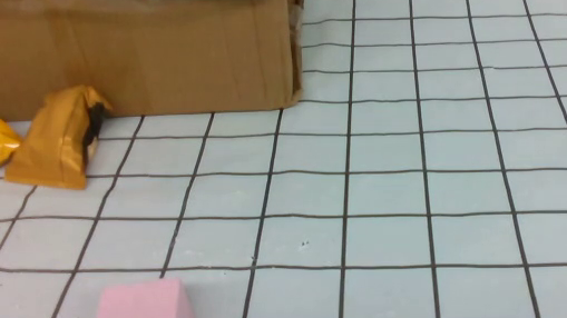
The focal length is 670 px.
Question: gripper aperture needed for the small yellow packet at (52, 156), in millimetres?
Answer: 44mm

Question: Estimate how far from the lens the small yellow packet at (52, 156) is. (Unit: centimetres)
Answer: 41.7cm

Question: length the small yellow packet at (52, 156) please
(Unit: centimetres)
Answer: 6.5cm

